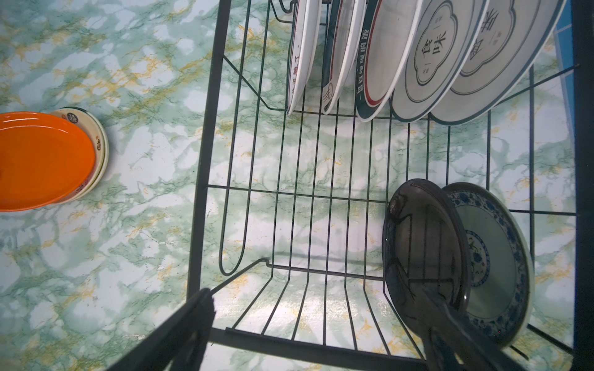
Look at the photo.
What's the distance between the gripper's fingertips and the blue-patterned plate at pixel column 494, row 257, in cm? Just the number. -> 19.7
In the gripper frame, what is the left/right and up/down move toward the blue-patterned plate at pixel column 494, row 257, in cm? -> 17.0 right, then 5.6 down
